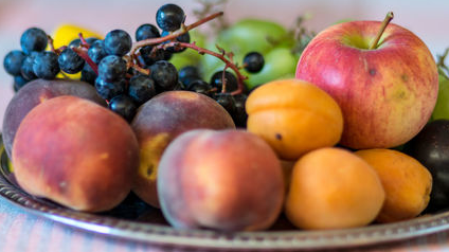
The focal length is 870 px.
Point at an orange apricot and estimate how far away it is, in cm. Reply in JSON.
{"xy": [333, 191], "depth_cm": 42.9}
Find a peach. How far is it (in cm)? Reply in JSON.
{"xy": [220, 181], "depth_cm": 41.4}
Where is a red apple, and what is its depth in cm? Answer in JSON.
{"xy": [374, 81], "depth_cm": 48.6}
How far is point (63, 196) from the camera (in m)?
0.450
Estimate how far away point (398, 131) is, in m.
0.500
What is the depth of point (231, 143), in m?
0.425
